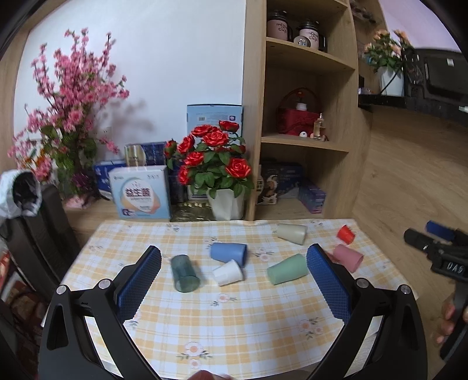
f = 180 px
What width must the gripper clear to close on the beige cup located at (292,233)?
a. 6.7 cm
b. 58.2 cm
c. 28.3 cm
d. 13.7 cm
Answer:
a
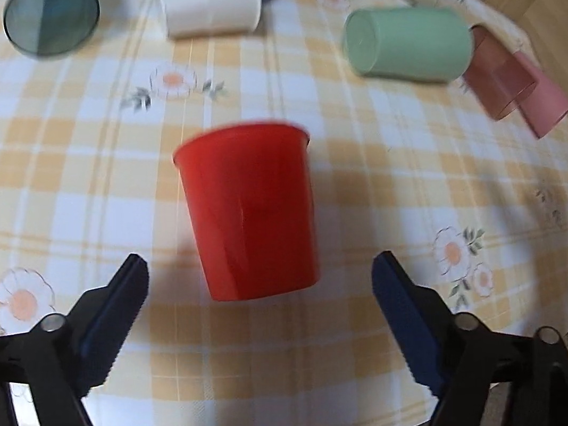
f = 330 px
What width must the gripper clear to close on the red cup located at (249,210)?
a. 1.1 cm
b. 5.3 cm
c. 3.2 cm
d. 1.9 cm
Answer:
b
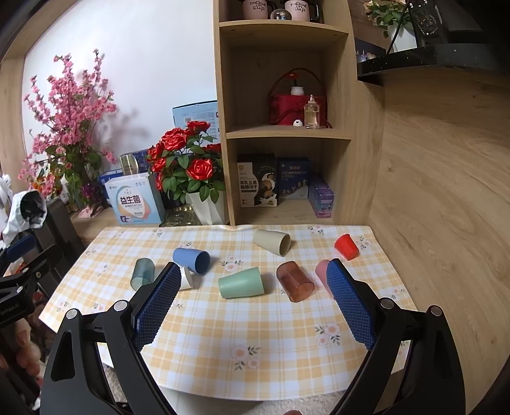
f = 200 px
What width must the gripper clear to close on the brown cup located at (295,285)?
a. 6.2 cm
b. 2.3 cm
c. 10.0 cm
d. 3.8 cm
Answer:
a
